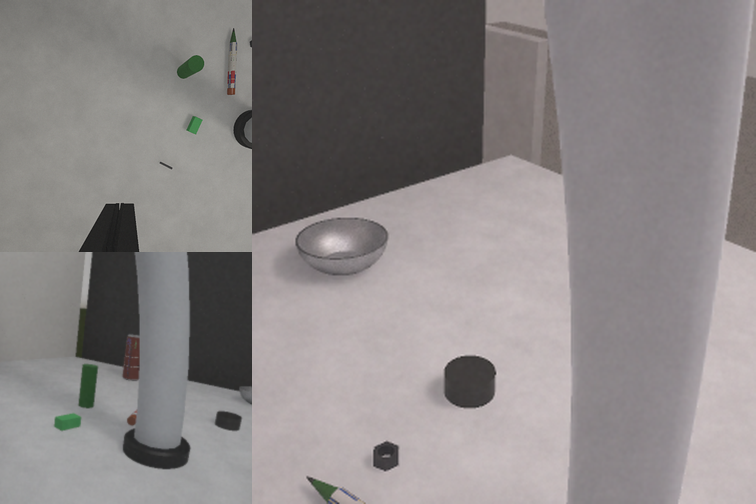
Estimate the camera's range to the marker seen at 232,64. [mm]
Approximately 412 millimeters
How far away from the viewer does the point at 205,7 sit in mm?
Approximately 417 millimeters
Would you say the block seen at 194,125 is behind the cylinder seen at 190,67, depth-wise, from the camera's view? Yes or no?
Yes
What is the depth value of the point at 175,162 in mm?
Approximately 446 millimeters
